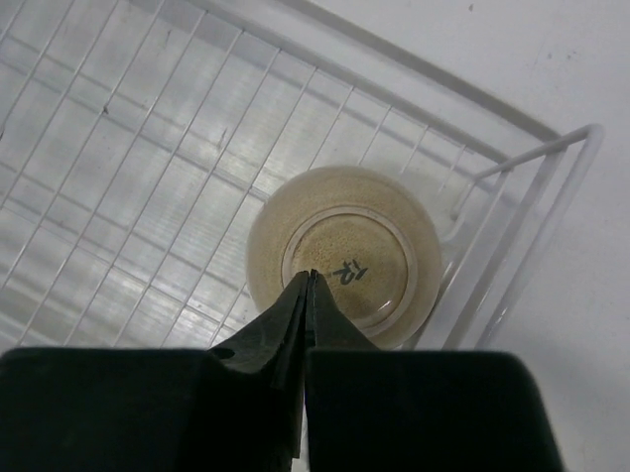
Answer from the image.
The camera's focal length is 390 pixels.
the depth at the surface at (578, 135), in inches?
approximately 6.4 in
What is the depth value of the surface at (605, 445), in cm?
approximately 28.0 cm
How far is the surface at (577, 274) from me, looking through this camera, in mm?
approximately 282 mm
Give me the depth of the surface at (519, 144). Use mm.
approximately 284 mm
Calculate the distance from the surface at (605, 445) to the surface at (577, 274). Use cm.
approximately 12.7 cm
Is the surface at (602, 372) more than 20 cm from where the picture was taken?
yes
